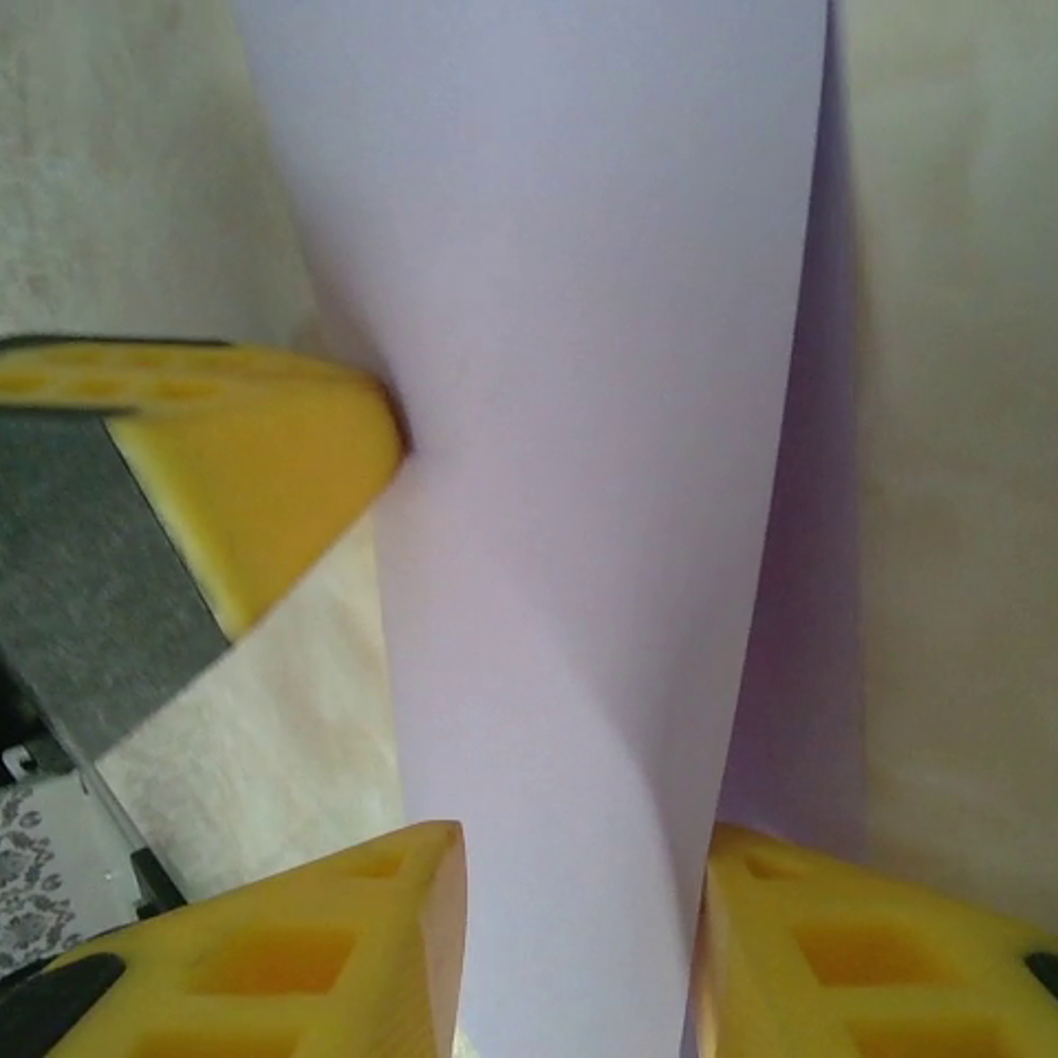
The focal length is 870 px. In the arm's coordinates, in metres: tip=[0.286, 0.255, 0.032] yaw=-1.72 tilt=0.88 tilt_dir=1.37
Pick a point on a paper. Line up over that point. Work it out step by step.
Paper: pixel (554, 197)
Spot straight below the gripper: (710, 783)
Gap right in the picture ~ -0.029 m
Gap up in the picture ~ 0.065 m
Picture right, in the arm's axes = (cos(yaw), sin(yaw)) = (cos(-1.72), sin(-1.72)) = (-0.149, -0.989)
Picture up, in the arm's axes = (-sin(yaw), cos(yaw)) = (0.989, -0.149)
Move = gap right * picture right + gap up * picture up = -0.029 * (-0.149, -0.989) + 0.065 * (0.989, -0.149) = (0.069, 0.019) m
Goal = tip + move = (0.286, 0.255) + (0.069, 0.019) = (0.355, 0.274) m
Distance to move = sqrt(0.069**2 + 0.019**2) = 0.072 m
Lined up before the move (within 0.02 m)? 0.072 >= 0.02, so no
